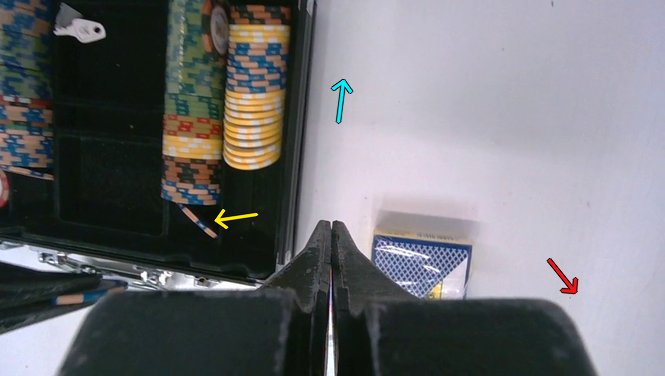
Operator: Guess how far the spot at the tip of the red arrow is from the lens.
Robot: About 229 mm.
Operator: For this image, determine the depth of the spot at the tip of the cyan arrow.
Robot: About 241 mm.
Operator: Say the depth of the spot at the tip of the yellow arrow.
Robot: About 245 mm.
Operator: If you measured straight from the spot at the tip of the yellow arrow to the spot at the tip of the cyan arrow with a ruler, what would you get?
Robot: About 136 mm.
